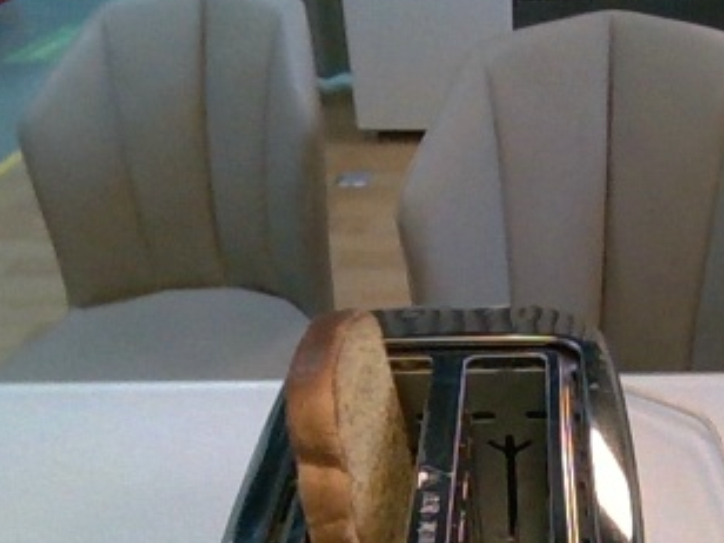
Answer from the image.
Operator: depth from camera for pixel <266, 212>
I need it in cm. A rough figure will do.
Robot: About 149 centimetres from the camera.
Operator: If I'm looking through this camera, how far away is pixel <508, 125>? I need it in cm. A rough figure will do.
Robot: Close to 109 centimetres.
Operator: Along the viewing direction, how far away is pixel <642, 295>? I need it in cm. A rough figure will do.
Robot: The camera is 113 centimetres from pixel <642, 295>.
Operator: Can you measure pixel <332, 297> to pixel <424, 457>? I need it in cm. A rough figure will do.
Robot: About 115 centimetres.
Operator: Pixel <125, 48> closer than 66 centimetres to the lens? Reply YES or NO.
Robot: NO
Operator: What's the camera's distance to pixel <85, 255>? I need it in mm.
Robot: Depth: 1570 millimetres.
